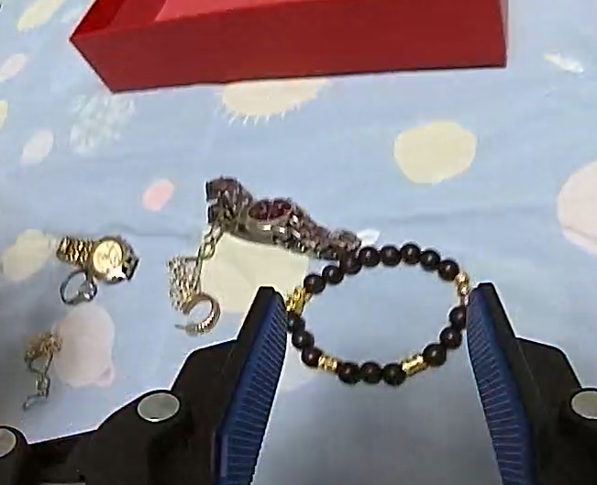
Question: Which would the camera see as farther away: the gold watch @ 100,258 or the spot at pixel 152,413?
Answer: The gold watch @ 100,258.

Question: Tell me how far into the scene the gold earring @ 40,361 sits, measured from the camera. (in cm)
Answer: 25.5 cm.

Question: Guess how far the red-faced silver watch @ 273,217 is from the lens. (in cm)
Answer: 23.7 cm.

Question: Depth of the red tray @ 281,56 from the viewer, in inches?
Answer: 10.5 in.

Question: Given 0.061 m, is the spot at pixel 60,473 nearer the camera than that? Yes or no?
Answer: No.

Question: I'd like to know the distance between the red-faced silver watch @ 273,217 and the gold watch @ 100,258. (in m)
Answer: 0.091 m.

